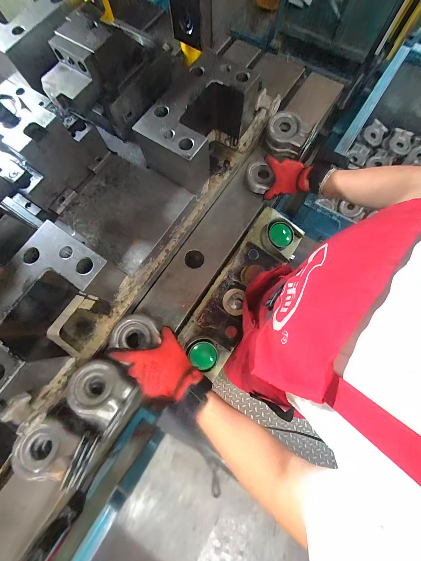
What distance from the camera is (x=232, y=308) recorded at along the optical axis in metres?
0.576

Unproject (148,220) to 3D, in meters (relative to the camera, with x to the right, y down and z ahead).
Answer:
(-0.132, -0.128, 0.482)

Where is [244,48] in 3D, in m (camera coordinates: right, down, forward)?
(0.109, -0.756, 0.729)

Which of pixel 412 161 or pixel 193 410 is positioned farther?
pixel 412 161

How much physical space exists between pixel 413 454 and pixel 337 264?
0.169 metres

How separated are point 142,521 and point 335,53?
2182 millimetres

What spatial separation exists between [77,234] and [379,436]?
1.785 ft

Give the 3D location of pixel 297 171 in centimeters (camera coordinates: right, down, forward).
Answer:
(20.1, -25.4, 52.8)

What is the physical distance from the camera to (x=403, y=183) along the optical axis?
371 mm

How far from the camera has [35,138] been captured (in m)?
0.384

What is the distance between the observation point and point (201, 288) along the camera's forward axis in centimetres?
58.7

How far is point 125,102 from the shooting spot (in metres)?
0.479

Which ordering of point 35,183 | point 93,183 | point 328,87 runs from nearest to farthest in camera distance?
point 35,183, point 93,183, point 328,87

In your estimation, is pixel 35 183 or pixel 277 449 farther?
pixel 35 183

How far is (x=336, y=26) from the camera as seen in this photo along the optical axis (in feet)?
3.470

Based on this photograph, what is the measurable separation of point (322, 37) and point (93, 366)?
5.546 ft

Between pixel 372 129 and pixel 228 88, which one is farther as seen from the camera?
pixel 372 129

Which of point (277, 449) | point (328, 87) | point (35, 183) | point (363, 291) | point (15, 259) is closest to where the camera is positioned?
point (363, 291)

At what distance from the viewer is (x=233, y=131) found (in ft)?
1.772

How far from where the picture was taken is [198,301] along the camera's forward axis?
57.7 cm

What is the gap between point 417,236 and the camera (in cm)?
20.2

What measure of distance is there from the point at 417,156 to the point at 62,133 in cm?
125.4

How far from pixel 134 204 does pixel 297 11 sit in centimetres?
124.6
